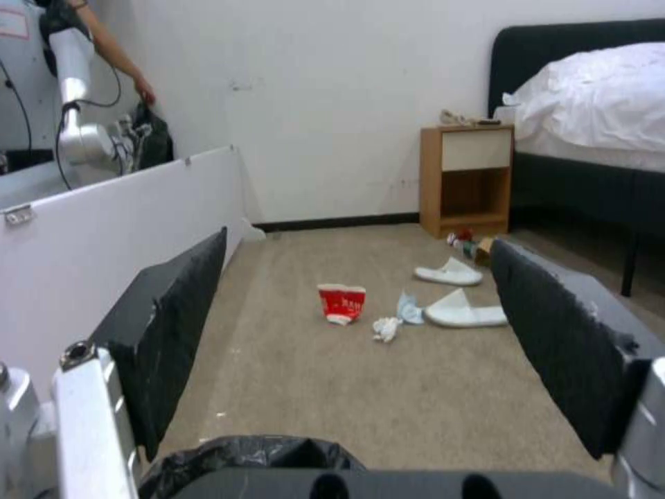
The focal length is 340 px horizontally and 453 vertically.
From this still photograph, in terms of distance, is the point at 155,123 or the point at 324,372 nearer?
the point at 324,372

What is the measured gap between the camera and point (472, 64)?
6.452 feet

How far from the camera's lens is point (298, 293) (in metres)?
1.343

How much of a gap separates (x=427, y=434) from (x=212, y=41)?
1.846m

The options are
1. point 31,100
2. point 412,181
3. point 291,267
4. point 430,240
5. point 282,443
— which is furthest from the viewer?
point 412,181

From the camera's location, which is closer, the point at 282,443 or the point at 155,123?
the point at 282,443

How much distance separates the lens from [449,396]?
0.815m

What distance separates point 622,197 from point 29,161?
204.7cm

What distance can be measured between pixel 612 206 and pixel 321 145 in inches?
54.36

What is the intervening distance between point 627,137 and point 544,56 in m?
0.988

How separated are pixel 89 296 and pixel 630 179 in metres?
1.569

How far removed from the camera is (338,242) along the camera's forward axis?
1840 millimetres

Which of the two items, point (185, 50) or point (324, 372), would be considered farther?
point (185, 50)

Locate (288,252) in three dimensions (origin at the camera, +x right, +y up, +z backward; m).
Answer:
(-0.228, -0.021, -1.747)

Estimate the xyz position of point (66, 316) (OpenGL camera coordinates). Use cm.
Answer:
(-45.3, -8.9, -56.9)

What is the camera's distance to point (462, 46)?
76.45 inches

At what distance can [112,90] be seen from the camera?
187.3 centimetres

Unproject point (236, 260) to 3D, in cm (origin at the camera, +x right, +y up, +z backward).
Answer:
(-47.9, -4.9, -168.3)

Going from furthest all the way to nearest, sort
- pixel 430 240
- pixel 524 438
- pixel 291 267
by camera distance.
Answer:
1. pixel 430 240
2. pixel 291 267
3. pixel 524 438

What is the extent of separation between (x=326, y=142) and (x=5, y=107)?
4.529 ft

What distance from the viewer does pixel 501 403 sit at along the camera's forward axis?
785mm

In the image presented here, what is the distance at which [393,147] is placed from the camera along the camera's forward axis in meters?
2.031

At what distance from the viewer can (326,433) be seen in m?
0.740
